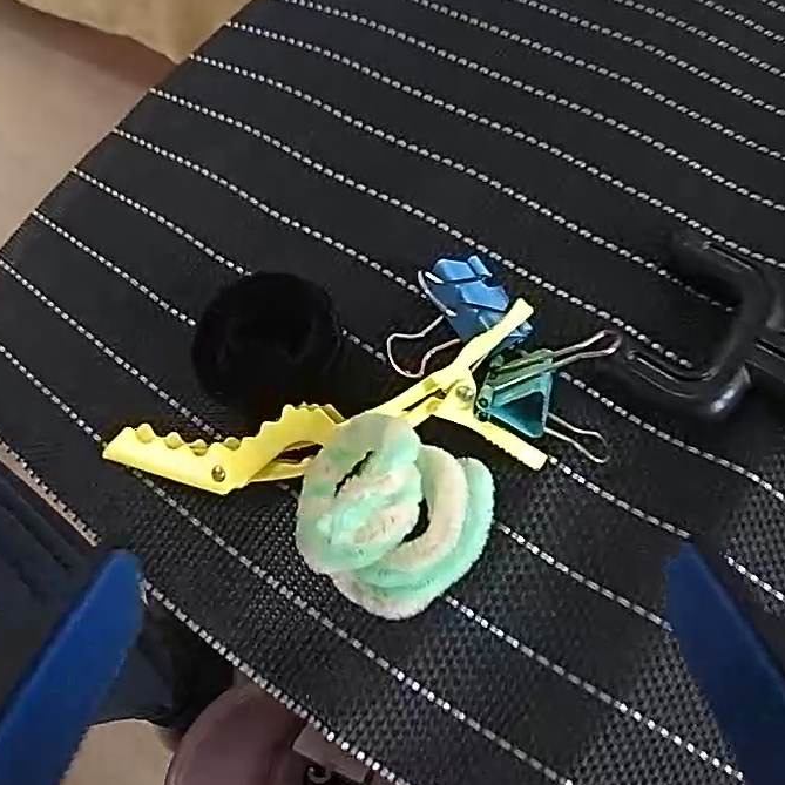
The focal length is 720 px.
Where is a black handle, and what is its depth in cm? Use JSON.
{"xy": [763, 360], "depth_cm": 15.3}
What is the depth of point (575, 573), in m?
0.153
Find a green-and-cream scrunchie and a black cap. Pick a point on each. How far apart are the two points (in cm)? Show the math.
Green-and-cream scrunchie: at (393, 519), depth: about 13.2 cm
Black cap: at (264, 337), depth: about 16.8 cm
Gap in the image plane: about 4.6 cm
Depth gap = 16.8 - 13.2 = 3.6 cm
Straight-line distance = sqrt(gap in the image plane^2 + depth gap^2) = sqrt(4.6^2 + 3.6^2) = 5.8 cm
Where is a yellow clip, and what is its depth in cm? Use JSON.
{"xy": [282, 437], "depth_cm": 15.8}
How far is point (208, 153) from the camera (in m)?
0.216
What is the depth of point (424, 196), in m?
0.200
